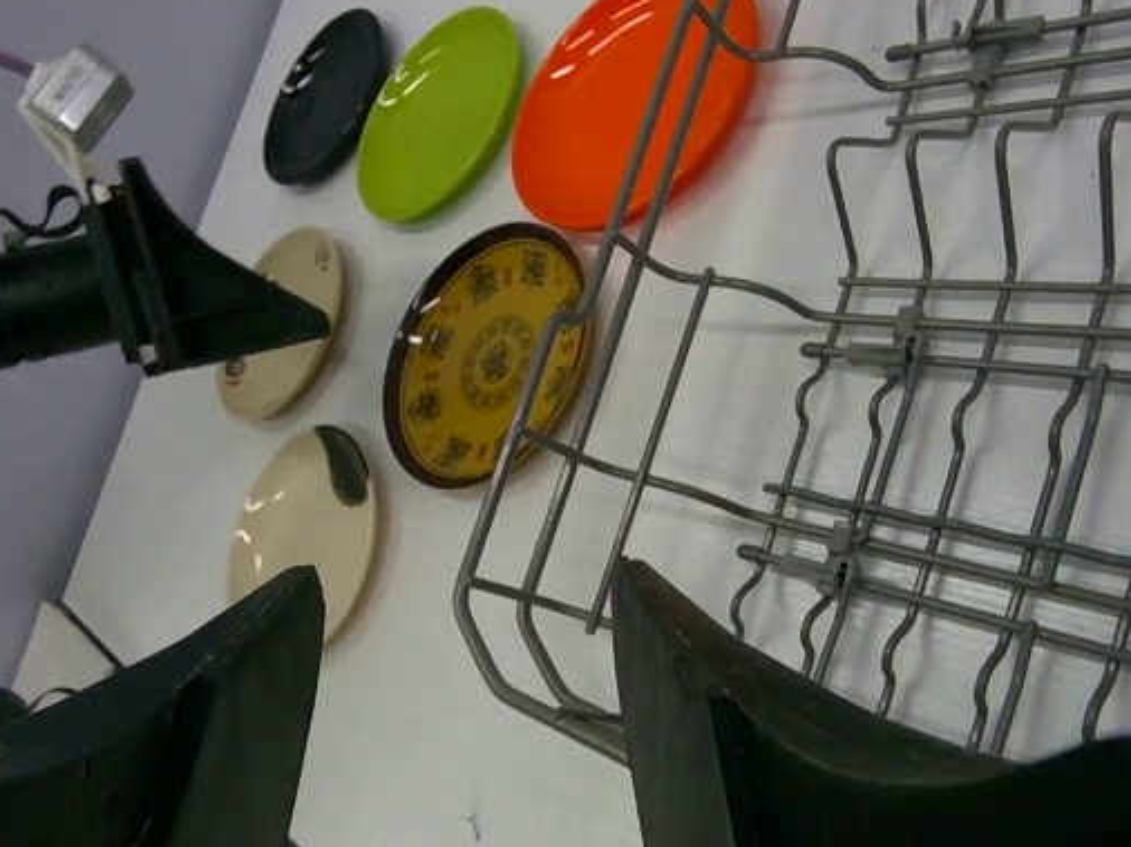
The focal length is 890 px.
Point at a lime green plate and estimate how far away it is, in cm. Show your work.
Pixel: (441, 115)
Edge pixels: (371, 212), (510, 21)
Span in the image = √((510 − 371)² + (212 − 21)²) = 236 px
Real span ≈ 14.9 cm
Depth = focal length × real span / span in the image = 890 × 14.9 / 236 = 56.2 cm
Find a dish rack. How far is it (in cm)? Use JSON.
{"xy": [1062, 360], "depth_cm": 28.6}
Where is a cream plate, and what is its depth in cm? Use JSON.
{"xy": [307, 512], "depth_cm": 57.1}
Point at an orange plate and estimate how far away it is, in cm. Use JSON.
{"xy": [591, 92], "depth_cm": 48.6}
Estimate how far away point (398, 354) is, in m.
0.529
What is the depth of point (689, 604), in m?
0.117
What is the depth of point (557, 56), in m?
0.500
